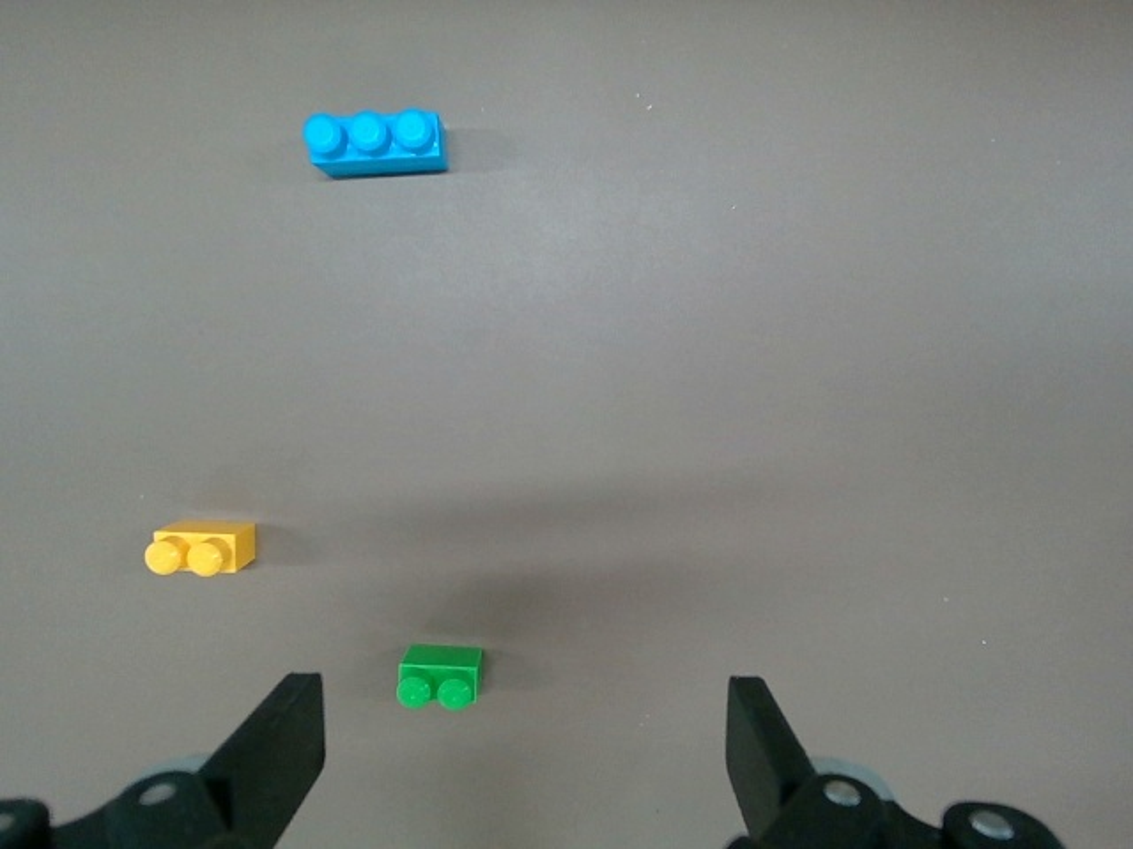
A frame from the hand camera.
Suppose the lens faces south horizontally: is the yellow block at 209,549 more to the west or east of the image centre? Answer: East
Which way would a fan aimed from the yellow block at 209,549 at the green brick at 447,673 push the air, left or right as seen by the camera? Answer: Right
